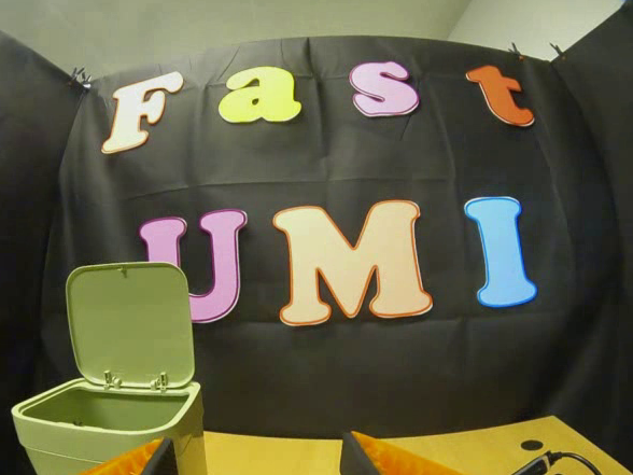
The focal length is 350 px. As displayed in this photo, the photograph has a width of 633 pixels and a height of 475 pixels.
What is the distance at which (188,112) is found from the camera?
85.4 cm

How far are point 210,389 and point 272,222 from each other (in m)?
0.49

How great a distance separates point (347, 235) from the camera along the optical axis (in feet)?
2.49

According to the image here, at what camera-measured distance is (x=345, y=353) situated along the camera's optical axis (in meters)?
0.72

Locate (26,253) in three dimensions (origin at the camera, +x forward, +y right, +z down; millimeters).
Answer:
(675, -761, 18)

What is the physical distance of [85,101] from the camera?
904 mm

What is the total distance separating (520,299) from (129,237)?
3.249ft

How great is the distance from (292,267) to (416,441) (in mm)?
529

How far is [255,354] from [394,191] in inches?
21.03

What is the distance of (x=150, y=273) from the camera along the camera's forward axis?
1.315ft

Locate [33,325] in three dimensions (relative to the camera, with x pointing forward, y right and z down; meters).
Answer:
(0.672, -0.763, 0.250)

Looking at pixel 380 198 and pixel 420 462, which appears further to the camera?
pixel 380 198

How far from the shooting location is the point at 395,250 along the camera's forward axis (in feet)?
2.44

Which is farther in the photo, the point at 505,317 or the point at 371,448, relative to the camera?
the point at 505,317

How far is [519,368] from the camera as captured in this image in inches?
25.46

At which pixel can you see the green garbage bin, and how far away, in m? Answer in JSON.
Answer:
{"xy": [113, 435], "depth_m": 0.203}

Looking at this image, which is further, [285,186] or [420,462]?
[285,186]

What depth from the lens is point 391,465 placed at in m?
0.10
